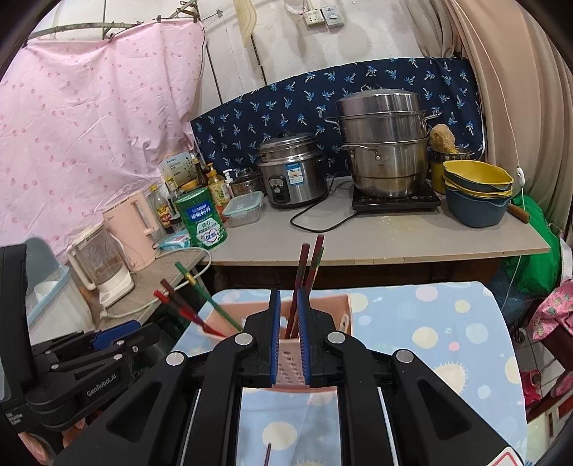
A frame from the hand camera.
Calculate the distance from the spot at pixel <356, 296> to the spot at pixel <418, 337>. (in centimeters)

Approx. 16.0 cm

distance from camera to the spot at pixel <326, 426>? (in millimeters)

Approx. 222 mm

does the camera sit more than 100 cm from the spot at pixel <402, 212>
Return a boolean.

False

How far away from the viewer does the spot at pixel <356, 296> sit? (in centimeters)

Approx. 43.3 cm

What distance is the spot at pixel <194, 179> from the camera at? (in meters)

Approx. 1.108 m

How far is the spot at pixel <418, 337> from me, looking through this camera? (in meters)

Approx. 0.301 m

